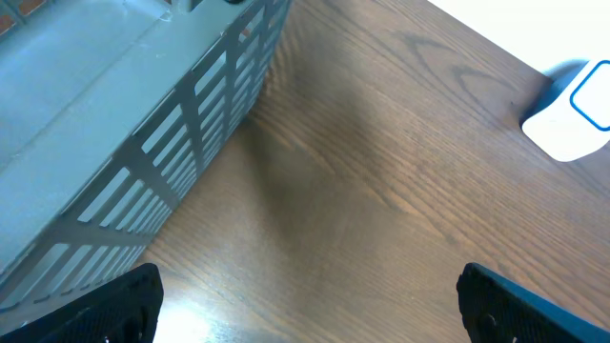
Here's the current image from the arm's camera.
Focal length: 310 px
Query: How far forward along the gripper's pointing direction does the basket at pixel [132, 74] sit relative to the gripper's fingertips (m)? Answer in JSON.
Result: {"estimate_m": 0.022}
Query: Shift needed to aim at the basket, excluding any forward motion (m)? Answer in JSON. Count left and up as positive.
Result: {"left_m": 0.050, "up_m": 0.058}
